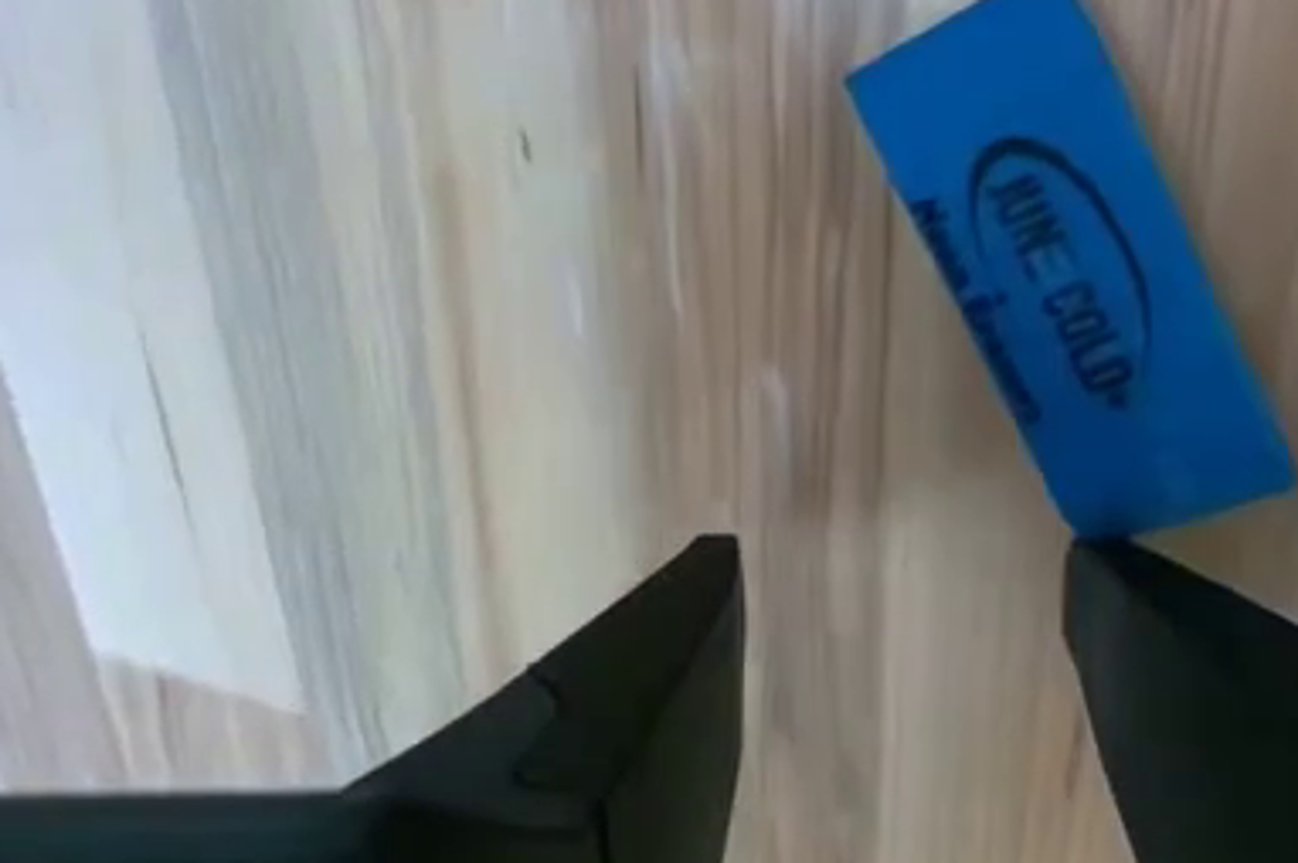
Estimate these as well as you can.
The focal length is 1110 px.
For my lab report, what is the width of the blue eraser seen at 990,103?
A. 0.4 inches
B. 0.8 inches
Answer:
B
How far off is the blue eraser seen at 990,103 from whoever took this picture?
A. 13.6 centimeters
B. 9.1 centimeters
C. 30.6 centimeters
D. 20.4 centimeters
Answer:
B
